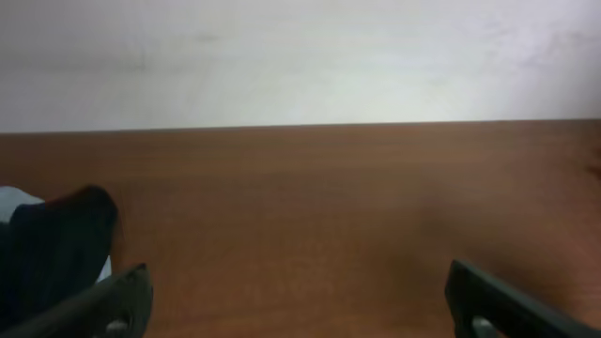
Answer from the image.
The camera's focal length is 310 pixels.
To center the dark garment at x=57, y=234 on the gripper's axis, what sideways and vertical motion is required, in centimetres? 27.2 cm left; 14.1 cm down
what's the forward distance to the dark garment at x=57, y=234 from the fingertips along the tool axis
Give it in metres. 0.200 m
